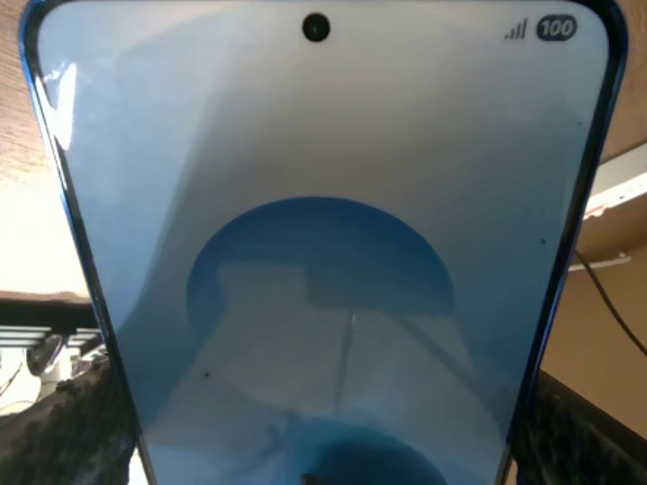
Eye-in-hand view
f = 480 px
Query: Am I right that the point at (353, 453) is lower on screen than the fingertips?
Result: Yes.
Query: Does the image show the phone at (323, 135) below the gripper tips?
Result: No.
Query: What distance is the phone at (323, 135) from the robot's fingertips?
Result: Distance is 5.5 cm.
